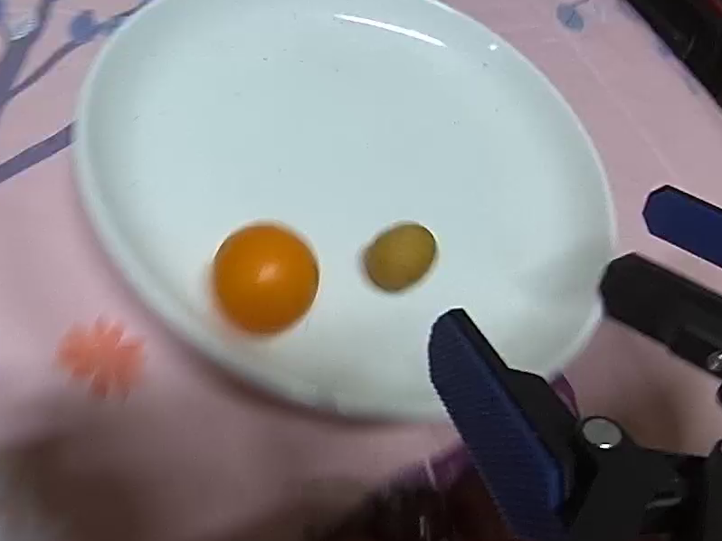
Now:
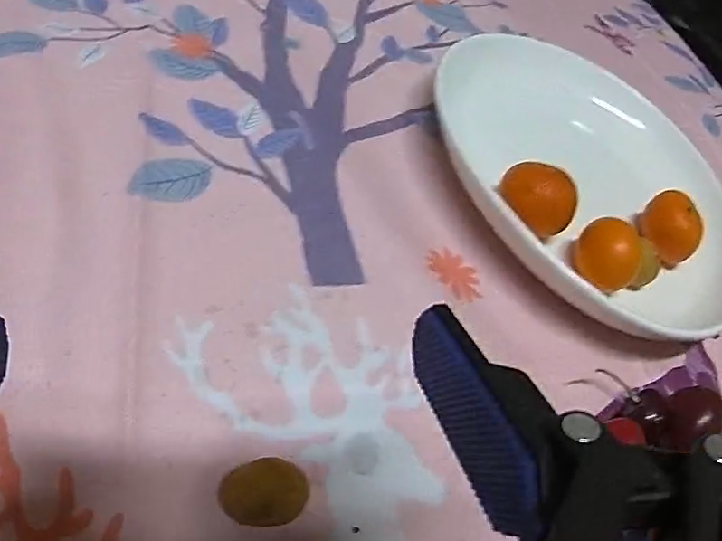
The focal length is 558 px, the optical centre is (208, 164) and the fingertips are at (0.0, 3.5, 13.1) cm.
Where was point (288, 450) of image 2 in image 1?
out of view
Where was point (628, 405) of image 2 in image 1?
[381, 516]
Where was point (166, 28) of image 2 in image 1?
out of view
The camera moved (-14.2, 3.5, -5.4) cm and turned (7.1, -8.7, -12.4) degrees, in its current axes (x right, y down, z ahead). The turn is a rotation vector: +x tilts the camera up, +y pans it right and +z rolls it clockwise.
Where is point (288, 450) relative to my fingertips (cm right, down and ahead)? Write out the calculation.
Same point in image 1: out of view, so can't triangulate
Estimated depth ≈ 17.9 cm
Right of the camera ≈ 2.8 cm
Down from the camera ≈ 10.2 cm
From the fingertips = (right, down, depth) - fingertips = (2.8, 10.2, 17.9) - (0.0, 3.5, 13.1) = (2.8, 6.7, 4.8) cm
Between the fingers? no
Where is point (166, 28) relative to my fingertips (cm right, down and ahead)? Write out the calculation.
Same point in image 1: out of view, so can't triangulate
Estimated depth ≈ 34.8 cm
Right of the camera ≈ -2.6 cm
Down from the camera ≈ -8.7 cm
From the fingertips = (right, down, depth) - fingertips = (-2.6, -8.7, 34.8) - (0.0, 3.5, 13.1) = (-2.6, -12.2, 21.7) cm
Between the fingers? no
